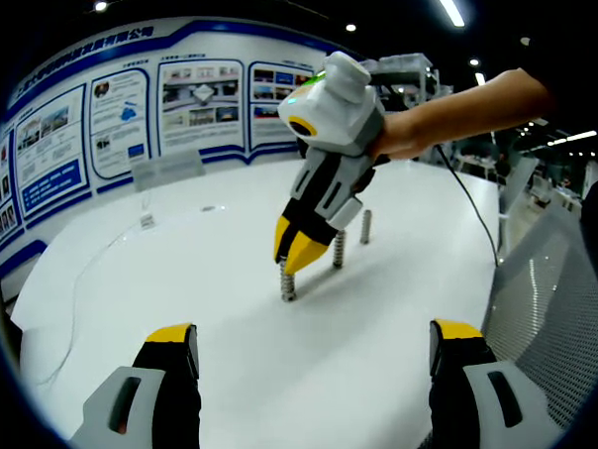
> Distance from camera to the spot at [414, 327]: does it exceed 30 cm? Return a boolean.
false
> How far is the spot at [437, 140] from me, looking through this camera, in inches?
6.8 in
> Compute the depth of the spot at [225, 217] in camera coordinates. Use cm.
47.2 cm
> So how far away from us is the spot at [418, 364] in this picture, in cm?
13.9 cm
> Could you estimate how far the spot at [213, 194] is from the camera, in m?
0.657 m
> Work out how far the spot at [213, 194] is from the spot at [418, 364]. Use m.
0.691 m
